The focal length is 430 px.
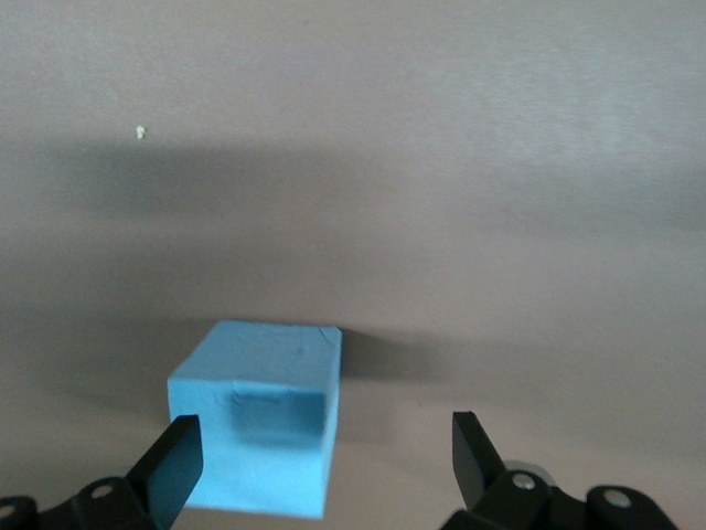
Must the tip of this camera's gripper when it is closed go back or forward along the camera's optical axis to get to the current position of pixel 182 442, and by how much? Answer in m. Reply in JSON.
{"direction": "back", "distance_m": 0.031}

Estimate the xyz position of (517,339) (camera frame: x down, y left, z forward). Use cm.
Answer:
(3.6, -7.9, 20.8)

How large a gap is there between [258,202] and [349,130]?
51 mm

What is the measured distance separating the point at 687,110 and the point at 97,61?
248 millimetres

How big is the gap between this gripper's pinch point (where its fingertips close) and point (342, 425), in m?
0.065

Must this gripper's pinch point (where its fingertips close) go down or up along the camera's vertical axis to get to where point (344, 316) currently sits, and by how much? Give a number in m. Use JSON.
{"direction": "up", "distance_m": 0.036}

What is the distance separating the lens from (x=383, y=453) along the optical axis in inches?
9.02

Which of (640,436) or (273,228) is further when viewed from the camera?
(640,436)

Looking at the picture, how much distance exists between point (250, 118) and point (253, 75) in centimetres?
1.7

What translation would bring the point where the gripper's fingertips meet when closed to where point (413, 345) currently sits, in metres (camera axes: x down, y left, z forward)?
(-0.021, -0.039, 0.047)

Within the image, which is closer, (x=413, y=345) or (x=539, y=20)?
(x=539, y=20)

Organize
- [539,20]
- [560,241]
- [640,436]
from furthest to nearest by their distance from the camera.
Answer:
1. [640,436]
2. [560,241]
3. [539,20]

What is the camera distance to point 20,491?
0.238 m

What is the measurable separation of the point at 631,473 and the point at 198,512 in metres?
0.242

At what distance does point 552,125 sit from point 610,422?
0.506ft

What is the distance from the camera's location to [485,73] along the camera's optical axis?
175 millimetres

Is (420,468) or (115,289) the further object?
(420,468)

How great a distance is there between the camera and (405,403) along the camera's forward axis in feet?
0.721

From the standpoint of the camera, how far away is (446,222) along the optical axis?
0.193 metres

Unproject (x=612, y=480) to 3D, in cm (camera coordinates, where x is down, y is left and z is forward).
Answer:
(11.6, -13.9, 22.9)

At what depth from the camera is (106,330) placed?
0.697 ft

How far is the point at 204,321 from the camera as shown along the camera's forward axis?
0.686 ft

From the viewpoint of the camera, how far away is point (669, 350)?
207 millimetres

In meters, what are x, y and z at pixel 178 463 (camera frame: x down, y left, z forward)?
(0.060, 0.055, 0.130)

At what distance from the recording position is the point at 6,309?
210mm

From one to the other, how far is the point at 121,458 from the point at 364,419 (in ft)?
0.451

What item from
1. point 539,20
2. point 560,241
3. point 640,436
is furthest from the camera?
point 640,436
